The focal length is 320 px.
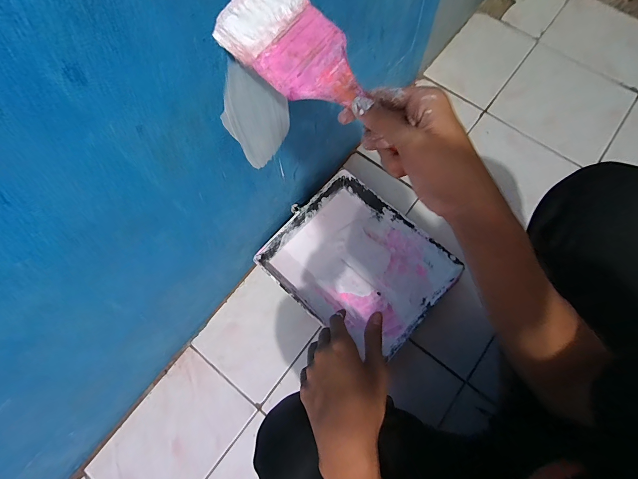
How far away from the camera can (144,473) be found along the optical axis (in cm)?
60.1

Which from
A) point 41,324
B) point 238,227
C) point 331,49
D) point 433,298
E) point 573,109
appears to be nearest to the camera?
point 331,49

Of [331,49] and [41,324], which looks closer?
[331,49]

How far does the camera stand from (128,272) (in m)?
0.39

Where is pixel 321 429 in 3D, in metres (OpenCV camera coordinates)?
(0.002, 0.165, 0.275)

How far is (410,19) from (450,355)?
662 mm

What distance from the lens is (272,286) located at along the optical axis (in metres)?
0.69

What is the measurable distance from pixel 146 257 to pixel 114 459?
48.2cm

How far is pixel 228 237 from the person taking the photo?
0.53 metres

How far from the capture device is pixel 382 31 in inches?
20.62

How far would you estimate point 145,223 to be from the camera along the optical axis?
1.158ft

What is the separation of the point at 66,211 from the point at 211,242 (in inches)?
9.28

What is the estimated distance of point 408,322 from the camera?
2.081 feet

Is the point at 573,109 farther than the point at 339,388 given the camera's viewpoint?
Yes

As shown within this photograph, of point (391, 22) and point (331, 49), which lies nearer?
point (331, 49)

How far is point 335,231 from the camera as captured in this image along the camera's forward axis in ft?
2.38

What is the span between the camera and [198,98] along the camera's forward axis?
0.31 meters

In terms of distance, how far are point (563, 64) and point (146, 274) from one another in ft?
3.62

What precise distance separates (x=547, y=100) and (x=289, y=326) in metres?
0.87

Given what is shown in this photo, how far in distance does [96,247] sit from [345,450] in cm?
30.0

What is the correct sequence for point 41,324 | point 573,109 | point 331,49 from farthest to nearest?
point 573,109 → point 41,324 → point 331,49

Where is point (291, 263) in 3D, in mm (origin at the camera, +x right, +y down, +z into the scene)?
(-62, 55, 712)

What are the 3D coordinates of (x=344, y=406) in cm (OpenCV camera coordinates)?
(2.2, 14.2, 27.0)
